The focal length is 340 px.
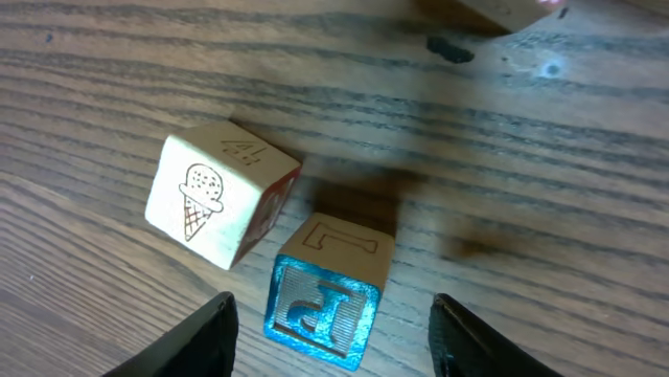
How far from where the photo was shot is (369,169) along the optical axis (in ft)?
0.351

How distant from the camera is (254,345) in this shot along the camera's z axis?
0.468 ft

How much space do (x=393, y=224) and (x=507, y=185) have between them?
0.035 metres

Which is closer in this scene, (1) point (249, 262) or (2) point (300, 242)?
(2) point (300, 242)

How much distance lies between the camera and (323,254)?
9.3 cm

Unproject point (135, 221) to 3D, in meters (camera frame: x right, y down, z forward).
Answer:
(-0.082, 0.014, 0.140)

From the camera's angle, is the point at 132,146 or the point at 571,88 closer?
the point at 571,88

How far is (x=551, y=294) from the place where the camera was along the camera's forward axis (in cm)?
10.3

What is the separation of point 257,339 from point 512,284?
0.330 ft

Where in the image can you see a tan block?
(502, 10)

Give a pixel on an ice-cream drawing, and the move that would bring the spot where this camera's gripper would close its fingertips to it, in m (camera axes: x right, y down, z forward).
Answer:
(209, 204), offset (-0.032, -0.030, -0.004)

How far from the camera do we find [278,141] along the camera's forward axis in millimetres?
113

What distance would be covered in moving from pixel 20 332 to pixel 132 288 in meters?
0.097

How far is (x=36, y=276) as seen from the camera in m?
0.170

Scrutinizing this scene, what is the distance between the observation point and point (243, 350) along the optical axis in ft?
0.478

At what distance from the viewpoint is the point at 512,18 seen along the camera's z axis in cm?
8.0

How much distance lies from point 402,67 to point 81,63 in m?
0.118

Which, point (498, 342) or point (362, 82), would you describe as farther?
point (362, 82)

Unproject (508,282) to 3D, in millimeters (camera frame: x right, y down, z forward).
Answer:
(55, 30, 105)
